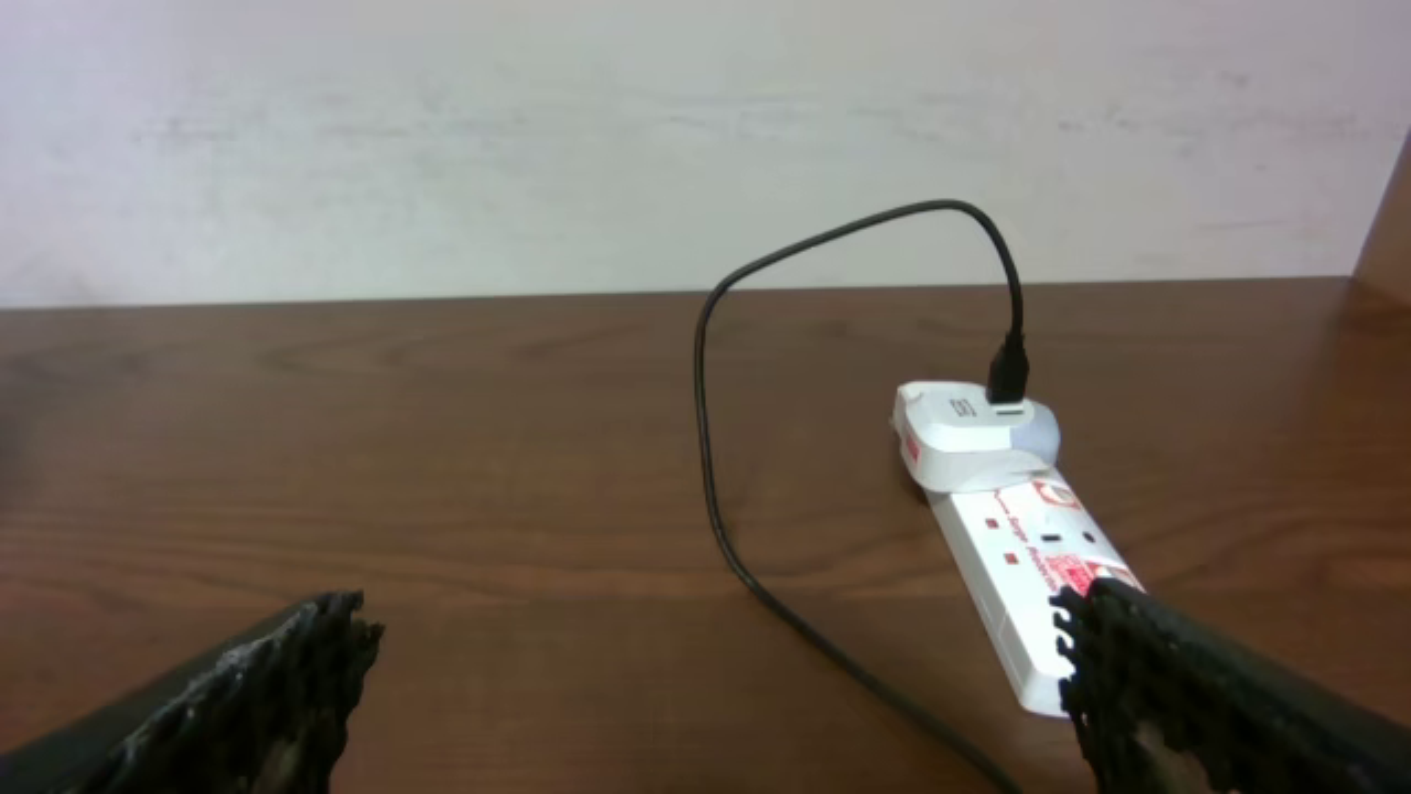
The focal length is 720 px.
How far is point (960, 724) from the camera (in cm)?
25.9
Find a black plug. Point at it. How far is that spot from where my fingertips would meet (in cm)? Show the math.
Where the fingertips would meet: pixel (697, 656), depth ≈ 9.5 cm
Black plug: pixel (1006, 384), depth ≈ 34.0 cm
Ahead = object depth - fingertip depth = 34.0 - 9.5 = 24.5 cm
Right of the fingertips ≈ 14.7 cm
Down from the fingertips ≈ -3.9 cm
Distance = √(ahead² + right² + down²) = √(24.5² + 14.7² + (-3.9)²) = 28.8 cm
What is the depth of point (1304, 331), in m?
0.511
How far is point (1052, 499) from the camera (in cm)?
31.5
